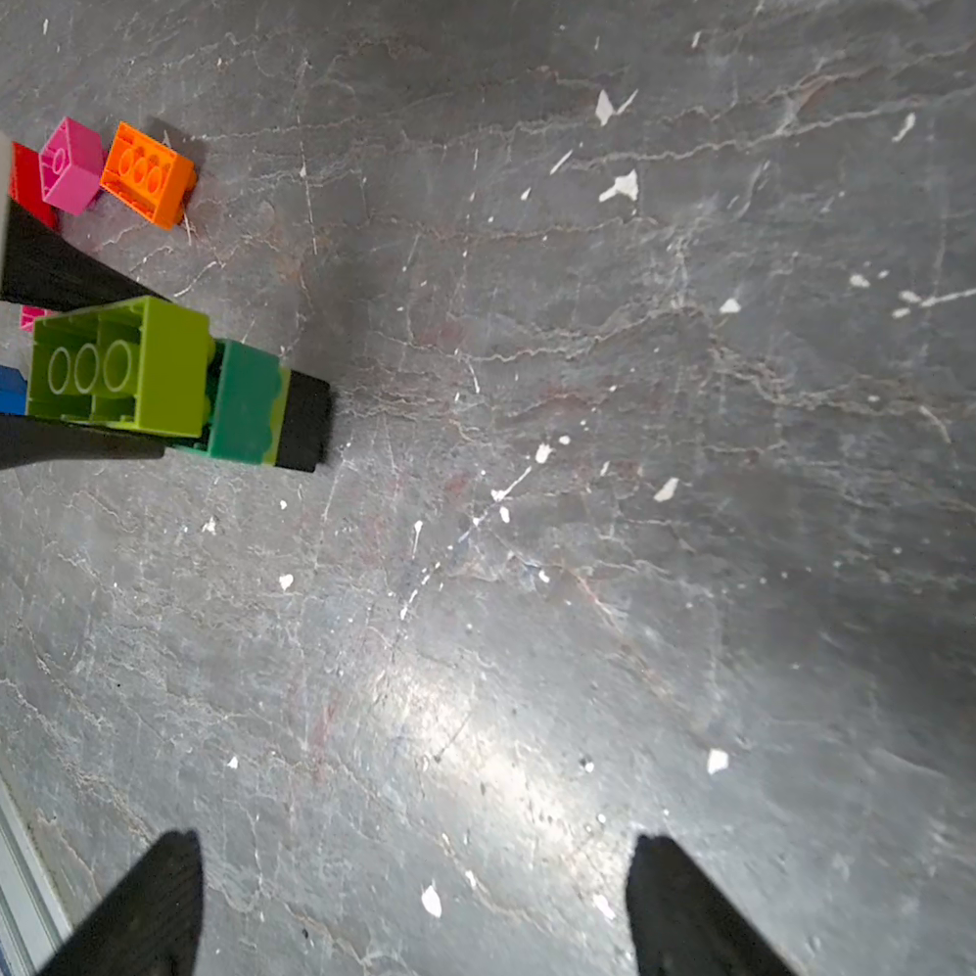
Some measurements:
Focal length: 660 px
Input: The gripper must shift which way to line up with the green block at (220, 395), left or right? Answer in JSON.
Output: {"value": "left"}
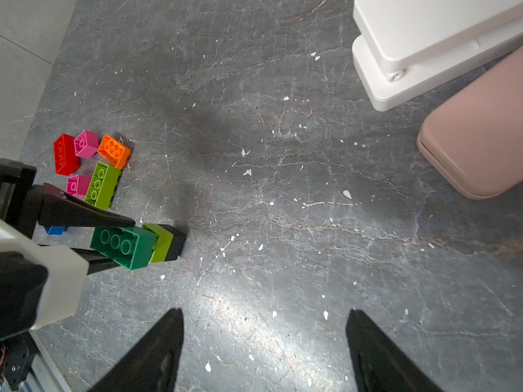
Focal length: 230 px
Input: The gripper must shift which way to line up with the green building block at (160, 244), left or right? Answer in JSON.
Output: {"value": "left"}
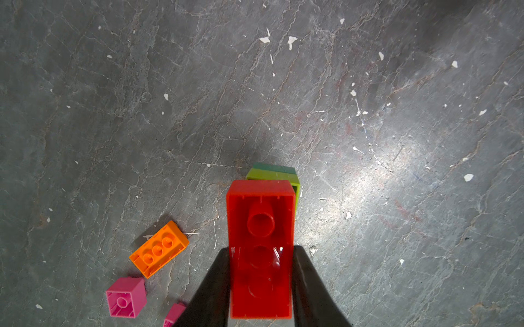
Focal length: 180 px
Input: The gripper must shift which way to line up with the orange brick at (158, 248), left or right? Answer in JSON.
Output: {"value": "left"}
